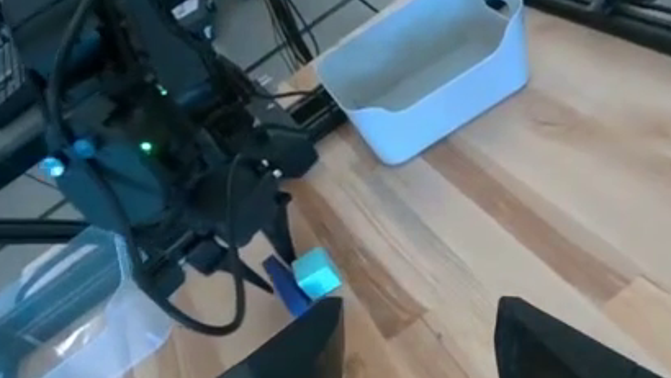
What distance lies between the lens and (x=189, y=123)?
41.2cm

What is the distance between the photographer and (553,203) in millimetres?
429

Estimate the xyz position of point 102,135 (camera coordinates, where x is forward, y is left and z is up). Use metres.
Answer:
(0.335, 0.141, 0.032)

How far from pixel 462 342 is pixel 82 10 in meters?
0.339

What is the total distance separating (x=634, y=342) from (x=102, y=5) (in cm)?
41.2

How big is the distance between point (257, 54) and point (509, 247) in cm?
270.5

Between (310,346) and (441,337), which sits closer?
(310,346)

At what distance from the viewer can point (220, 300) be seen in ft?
1.755

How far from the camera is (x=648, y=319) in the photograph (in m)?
0.329

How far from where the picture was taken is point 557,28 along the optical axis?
0.588 m

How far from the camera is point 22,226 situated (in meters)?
0.602

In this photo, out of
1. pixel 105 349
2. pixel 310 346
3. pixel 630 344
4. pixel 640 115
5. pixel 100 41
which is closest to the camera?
pixel 310 346

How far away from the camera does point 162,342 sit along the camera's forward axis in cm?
53.0

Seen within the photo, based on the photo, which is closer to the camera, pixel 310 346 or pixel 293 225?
pixel 310 346

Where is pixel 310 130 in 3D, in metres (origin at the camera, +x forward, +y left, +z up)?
(0.636, 0.028, 0.068)

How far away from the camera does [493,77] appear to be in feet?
1.741

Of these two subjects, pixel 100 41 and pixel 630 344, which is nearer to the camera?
pixel 630 344

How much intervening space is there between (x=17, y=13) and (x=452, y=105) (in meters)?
0.363

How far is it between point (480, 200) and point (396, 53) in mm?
237

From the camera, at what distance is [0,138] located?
1017 mm

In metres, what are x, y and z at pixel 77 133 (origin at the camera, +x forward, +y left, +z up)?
(0.333, 0.155, 0.033)

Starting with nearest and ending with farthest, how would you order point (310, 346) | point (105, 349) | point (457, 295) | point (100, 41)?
point (310, 346) → point (100, 41) → point (457, 295) → point (105, 349)

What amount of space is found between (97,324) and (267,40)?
2618 millimetres
